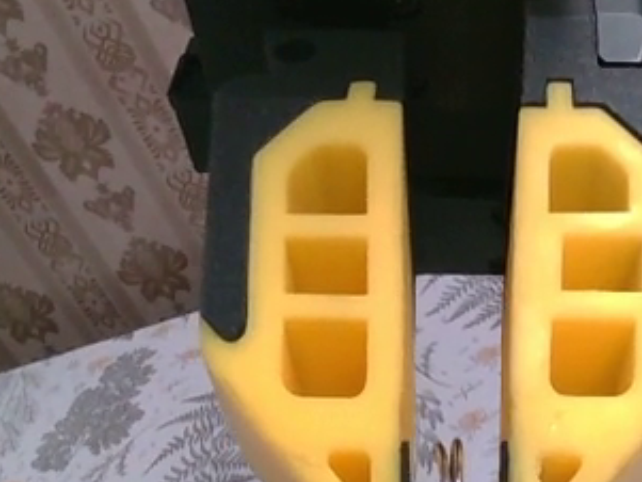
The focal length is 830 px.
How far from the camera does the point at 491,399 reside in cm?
49.8

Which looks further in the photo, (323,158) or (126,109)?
(126,109)

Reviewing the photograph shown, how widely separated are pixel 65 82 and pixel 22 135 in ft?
0.214

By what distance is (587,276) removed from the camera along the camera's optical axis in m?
0.108

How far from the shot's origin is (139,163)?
28.97 inches

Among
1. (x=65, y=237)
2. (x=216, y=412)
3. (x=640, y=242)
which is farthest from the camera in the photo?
(x=65, y=237)

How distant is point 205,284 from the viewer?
0.111 meters

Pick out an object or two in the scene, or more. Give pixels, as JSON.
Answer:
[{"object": "keyring", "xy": [453, 478]}]

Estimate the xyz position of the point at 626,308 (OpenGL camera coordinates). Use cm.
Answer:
(3.8, -0.8, -10.0)

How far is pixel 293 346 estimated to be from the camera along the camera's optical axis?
0.359ft

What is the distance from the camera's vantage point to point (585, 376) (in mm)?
107

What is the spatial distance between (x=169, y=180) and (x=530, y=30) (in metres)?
0.643

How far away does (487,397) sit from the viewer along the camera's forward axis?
500 mm

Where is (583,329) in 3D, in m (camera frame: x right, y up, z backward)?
(0.033, -0.011, -0.101)

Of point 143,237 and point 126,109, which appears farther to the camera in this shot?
point 143,237

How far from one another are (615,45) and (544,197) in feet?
0.090

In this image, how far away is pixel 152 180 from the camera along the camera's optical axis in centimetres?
74.4
